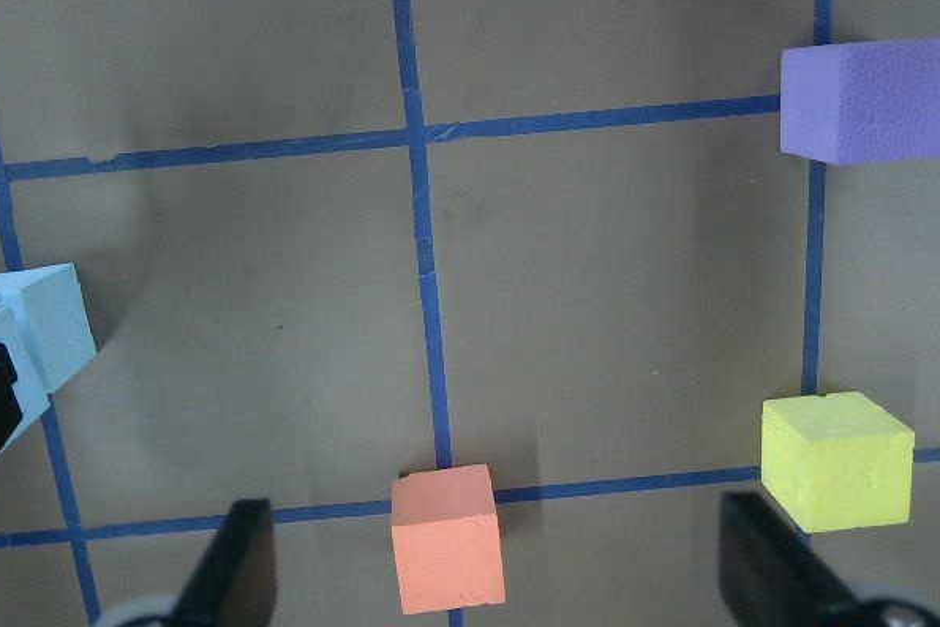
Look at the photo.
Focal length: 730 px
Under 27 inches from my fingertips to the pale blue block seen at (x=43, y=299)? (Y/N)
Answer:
Y
